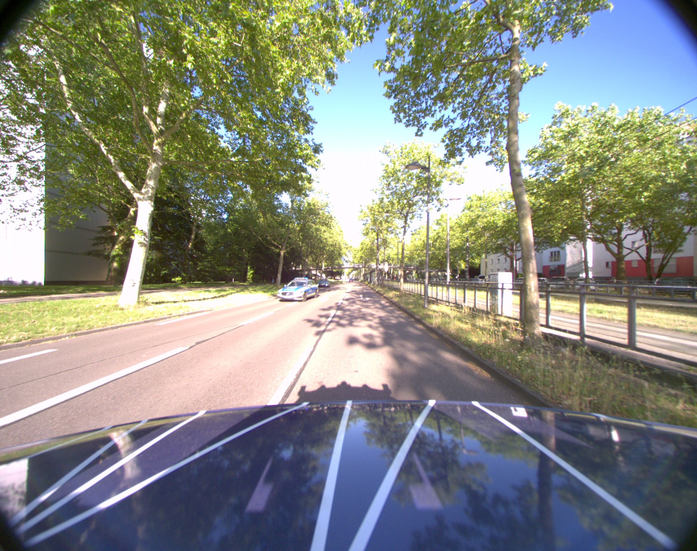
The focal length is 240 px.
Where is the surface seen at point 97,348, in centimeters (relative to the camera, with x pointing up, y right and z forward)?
(-181, -647, 629)

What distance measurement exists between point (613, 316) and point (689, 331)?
3053 mm

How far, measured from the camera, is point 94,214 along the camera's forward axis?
90.6ft

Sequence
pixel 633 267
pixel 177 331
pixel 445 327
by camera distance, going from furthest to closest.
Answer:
pixel 633 267, pixel 177 331, pixel 445 327

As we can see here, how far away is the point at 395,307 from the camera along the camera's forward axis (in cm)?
1258

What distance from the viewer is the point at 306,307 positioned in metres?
13.9

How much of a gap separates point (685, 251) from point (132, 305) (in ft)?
180

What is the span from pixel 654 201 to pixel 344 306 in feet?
68.9

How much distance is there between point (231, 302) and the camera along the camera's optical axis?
15809 mm

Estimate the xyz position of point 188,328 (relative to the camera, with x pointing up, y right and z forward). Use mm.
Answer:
(-1778, -5710, 8647)

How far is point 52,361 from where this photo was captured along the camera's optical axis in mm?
5336

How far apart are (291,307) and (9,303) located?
465 inches

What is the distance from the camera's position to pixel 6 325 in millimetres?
7083

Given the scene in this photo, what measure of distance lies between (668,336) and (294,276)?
208 ft

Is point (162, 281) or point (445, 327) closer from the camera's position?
point (445, 327)

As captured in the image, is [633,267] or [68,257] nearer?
[68,257]

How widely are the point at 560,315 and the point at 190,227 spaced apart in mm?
33121

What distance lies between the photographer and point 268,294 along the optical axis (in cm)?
2115

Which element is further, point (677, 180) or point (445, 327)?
point (677, 180)

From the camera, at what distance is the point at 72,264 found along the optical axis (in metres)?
25.3

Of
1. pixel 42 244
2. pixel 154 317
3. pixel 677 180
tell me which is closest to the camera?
pixel 154 317

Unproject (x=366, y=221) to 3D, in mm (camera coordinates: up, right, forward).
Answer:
(6629, 1937, 28884)

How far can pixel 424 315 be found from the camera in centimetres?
892
